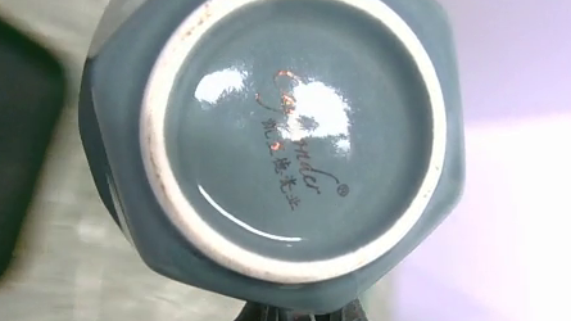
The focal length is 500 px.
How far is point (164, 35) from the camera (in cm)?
7.5
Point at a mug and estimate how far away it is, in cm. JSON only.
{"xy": [271, 118], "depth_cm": 8.3}
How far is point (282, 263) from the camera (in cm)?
8.3
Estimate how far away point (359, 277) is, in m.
0.09
